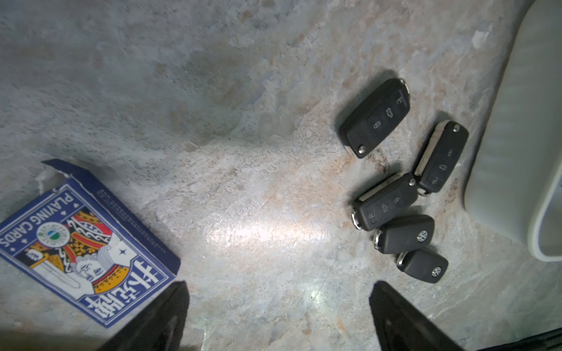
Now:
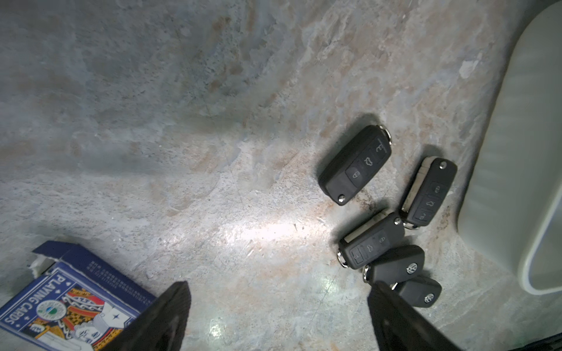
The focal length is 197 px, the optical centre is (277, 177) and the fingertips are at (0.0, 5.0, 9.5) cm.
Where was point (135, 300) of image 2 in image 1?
[144, 238]
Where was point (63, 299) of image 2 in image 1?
[68, 223]
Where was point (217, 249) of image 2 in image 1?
[232, 196]
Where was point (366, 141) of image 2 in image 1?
[388, 90]
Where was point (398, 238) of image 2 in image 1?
[411, 202]
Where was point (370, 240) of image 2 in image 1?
[385, 199]
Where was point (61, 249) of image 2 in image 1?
[71, 167]
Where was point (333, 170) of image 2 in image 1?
[355, 118]
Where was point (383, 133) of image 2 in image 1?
[404, 87]
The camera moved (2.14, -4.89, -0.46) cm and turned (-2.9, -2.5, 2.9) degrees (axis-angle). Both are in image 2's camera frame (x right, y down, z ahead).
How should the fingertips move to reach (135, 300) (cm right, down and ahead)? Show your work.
In image 1: (144, 238)
Lens distortion: small
With the camera's turn undone = (144, 238) rotated by (2.9, 2.5, -2.9) degrees = (161, 232)
Disparity in y = 232 - 300 = -68 px
Pixels from centre = 232 - 177 = 55 px
Depth = (focal length · move down - pixels from centre · move ahead) / disparity = (197 · (-4.89) - 55 · (-0.46)) / (-68) = (-963.33 - (-25.3)) / (-68) = -938.03 / (-68) = 13.8 cm
Right of the camera ≈ -10.0 cm
Down from the camera ≈ 8.0 cm
From the fingertips = (right, down, depth) - fingertips = (-10.0, 8.0, 13.8) - (0.0, 5.0, 9.5) = (-10.0, 3.0, 4.3) cm
Between the fingers? no
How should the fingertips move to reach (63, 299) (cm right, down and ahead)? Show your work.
In image 1: (68, 223)
Lens distortion: small
With the camera's turn undone = (68, 223) rotated by (2.9, 2.5, -2.9) degrees = (90, 221)
Disparity in y = 221 - 299 = -78 px
Pixels from centre = 221 - 177 = 44 px
Depth = (focal length · move down - pixels from centre · move ahead) / disparity = (197 · (-4.89) - 44 · (-0.46)) / (-78) = (-963.33 - (-20.24)) / (-78) = -943.09 / (-78) = 12.1 cm
Right of the camera ≈ -13.2 cm
Down from the camera ≈ 7.0 cm
From the fingertips = (right, down, depth) - fingertips = (-13.2, 7.0, 12.1) - (0.0, 5.0, 9.5) = (-13.2, 2.0, 2.6) cm
Between the fingers? no
